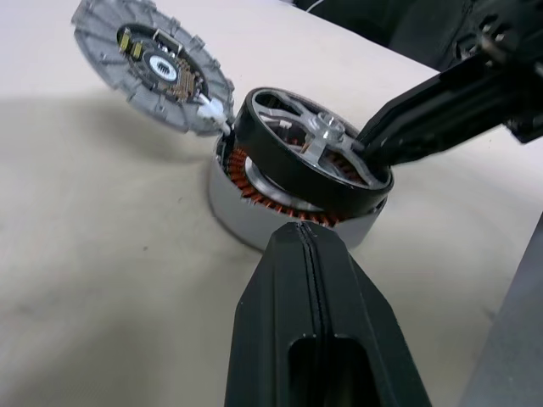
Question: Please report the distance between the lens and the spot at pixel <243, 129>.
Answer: 149 millimeters

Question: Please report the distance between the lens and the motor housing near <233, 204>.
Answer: 155 millimeters

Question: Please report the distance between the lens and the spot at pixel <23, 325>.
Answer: 108 millimeters

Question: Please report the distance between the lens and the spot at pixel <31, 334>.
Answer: 107 millimeters

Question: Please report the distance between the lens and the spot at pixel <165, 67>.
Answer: 179 millimeters

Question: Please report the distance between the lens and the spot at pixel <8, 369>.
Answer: 98 millimeters

